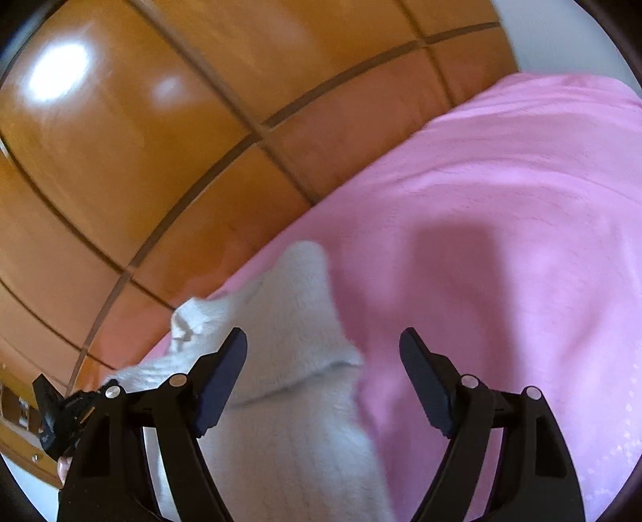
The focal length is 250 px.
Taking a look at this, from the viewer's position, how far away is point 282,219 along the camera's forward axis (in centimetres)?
45.5

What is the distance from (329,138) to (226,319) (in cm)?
34.0

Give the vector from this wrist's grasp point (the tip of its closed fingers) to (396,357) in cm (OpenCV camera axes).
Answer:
(4.7, 1.9, 1.8)

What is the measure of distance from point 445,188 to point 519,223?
96 mm

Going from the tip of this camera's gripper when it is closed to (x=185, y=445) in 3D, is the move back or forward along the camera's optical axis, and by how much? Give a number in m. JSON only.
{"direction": "back", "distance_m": 0.083}

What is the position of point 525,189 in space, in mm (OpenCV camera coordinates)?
(187, -76, 158)

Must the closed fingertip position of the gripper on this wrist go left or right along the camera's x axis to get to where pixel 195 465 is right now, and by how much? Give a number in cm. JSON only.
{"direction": "left", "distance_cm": 3.2}

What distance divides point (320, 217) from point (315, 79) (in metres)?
0.245

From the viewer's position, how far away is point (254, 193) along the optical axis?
41.2cm

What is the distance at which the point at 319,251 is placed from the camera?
0.260 meters

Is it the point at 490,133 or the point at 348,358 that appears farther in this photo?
the point at 490,133

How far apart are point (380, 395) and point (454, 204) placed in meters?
0.180

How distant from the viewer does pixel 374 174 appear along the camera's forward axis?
32.5 centimetres

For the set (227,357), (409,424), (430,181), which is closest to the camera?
(227,357)

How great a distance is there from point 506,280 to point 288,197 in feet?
1.258

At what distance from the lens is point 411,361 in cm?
9.6

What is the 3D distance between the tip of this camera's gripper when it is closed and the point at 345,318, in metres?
0.071

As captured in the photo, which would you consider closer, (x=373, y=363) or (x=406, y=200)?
(x=373, y=363)

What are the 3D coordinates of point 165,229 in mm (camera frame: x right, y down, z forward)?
(-291, -78, 389)

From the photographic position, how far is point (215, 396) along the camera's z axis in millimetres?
77

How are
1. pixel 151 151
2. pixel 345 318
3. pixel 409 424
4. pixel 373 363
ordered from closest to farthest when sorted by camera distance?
pixel 409 424
pixel 373 363
pixel 345 318
pixel 151 151

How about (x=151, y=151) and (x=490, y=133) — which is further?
(x=151, y=151)

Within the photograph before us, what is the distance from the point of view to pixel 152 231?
14.99 inches

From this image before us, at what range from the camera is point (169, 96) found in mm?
260

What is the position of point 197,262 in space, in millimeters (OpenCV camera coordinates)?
(-248, -18, 448)

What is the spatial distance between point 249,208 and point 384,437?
16.09 inches

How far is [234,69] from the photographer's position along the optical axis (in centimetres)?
27.1
